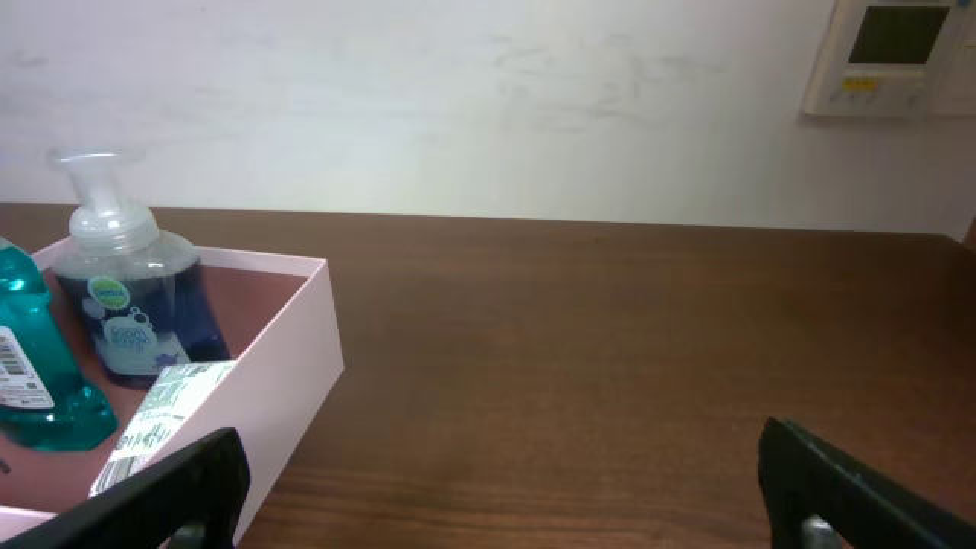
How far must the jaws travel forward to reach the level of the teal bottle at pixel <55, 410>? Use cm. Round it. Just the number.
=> 15
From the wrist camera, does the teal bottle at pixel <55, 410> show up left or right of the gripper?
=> left
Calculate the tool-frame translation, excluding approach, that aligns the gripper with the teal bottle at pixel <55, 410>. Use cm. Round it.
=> 25 to the left / 12 down
